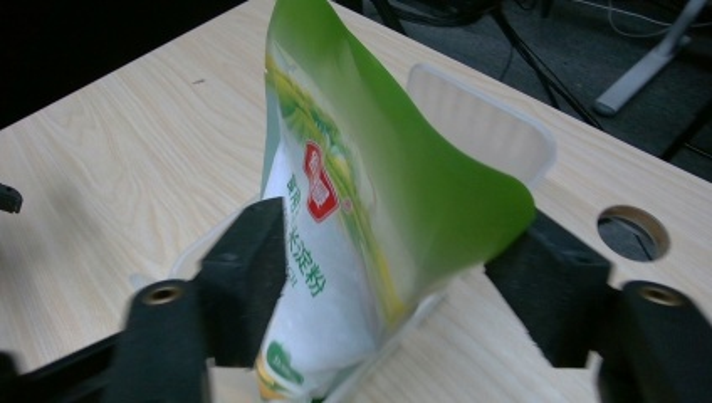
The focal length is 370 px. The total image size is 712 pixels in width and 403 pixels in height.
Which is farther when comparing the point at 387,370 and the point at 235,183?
the point at 235,183

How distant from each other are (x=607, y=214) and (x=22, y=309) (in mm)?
475

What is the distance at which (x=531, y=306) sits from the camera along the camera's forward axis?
80mm

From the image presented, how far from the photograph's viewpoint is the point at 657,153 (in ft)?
3.497

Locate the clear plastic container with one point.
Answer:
(489, 126)

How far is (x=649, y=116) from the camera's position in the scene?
1145 millimetres

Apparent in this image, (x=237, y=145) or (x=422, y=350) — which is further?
(x=237, y=145)

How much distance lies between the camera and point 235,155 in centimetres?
35.8

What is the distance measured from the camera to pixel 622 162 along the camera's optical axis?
1.030 feet

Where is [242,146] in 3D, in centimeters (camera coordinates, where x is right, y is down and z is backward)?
(-11.2, -5.4, -36.4)

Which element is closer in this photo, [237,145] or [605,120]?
[237,145]

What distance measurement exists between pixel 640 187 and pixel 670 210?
0.027 m

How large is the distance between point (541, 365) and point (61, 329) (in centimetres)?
34.7

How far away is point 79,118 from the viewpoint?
41.3cm

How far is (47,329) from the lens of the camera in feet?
0.910

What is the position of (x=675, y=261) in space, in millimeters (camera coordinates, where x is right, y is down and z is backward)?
(232, 44, -262)

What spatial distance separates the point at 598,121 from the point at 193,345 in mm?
1385

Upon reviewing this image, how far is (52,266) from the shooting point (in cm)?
30.8
